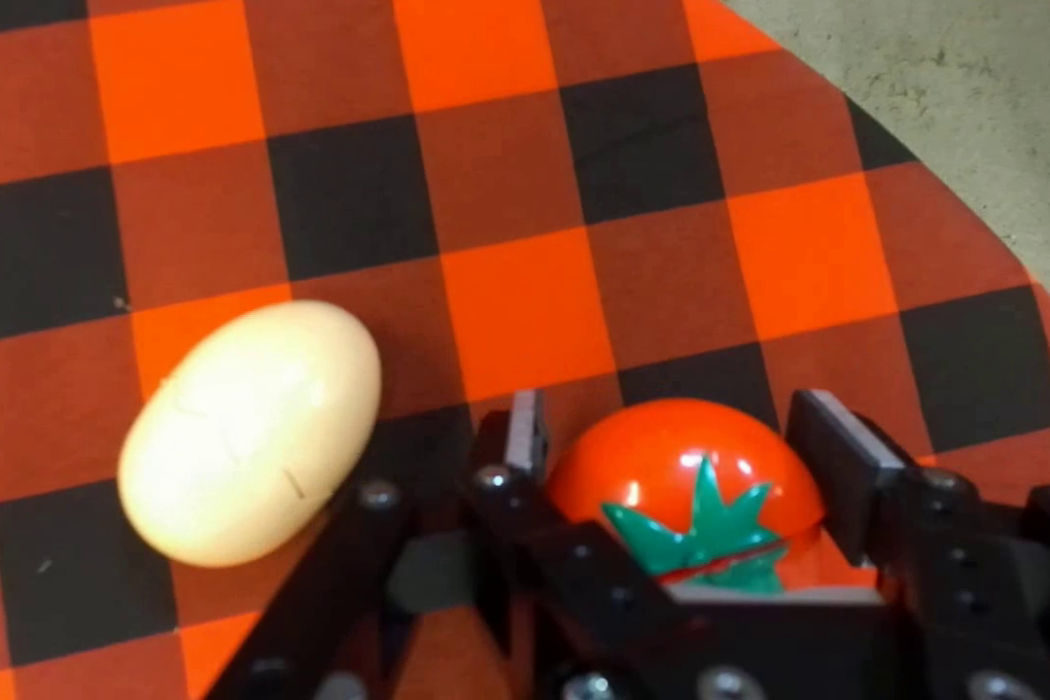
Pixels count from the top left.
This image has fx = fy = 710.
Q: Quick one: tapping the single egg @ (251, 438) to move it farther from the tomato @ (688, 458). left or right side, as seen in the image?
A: right
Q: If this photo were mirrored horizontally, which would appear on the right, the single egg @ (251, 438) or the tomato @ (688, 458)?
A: the single egg
